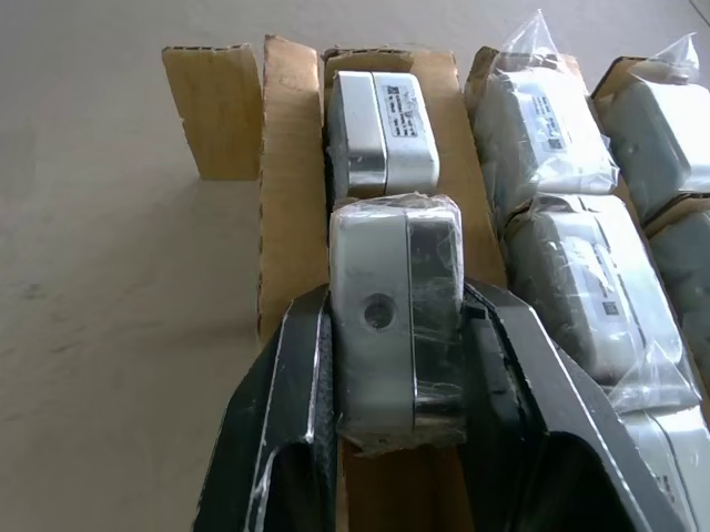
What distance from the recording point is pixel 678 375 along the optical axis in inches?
3.48

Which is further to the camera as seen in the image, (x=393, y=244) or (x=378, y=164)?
(x=378, y=164)

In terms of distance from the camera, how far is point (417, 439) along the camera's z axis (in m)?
0.08

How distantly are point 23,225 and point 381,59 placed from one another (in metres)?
0.12

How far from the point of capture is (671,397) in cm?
8.7

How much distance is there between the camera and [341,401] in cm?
7.7

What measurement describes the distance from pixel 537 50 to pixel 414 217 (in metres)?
0.08

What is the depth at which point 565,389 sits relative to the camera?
2.39 inches

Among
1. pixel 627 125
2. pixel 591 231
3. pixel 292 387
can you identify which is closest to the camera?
pixel 292 387

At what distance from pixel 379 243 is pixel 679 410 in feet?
0.23

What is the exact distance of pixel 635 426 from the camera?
0.08m

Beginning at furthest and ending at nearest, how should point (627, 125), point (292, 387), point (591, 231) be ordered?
point (627, 125) > point (591, 231) > point (292, 387)

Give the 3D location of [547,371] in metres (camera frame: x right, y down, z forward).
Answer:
(0.028, 0.015, 0.063)

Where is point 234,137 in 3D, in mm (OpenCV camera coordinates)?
(-37, -40, 139)

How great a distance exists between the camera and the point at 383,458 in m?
0.09

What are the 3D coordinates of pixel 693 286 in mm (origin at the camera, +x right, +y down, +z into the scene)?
(87, 6, 110)

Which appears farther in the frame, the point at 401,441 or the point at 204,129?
the point at 204,129

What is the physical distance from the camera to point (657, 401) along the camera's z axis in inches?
3.41

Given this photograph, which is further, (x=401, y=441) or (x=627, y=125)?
(x=627, y=125)

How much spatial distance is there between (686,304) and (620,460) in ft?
0.26

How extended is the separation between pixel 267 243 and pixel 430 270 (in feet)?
0.14

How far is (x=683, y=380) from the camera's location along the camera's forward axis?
0.09 meters

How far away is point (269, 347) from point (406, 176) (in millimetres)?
55
